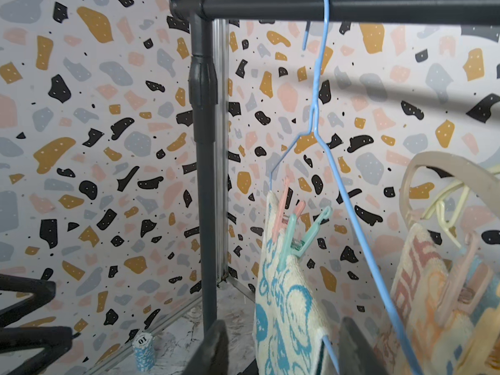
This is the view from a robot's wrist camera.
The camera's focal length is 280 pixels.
Q: Which of the pink clothespin at pixel (x=461, y=296) or the orange clothespin at pixel (x=491, y=356) has the larger y coordinate if y increases upward in the image?
[A] the pink clothespin
[B] the orange clothespin
A: [A]
Q: Scanning the image from left to right, would you reach the orange clothespin at pixel (x=491, y=356) after or before the gripper?
[A] before
[B] after
A: [B]
Q: Suppose the pink clothespin at pixel (x=461, y=296) is slid to the left in the camera's view while the gripper stays still. Relative to the gripper, is the pink clothespin at pixel (x=461, y=296) moving away from it or toward it?
[A] toward it
[B] away from it
A: [A]
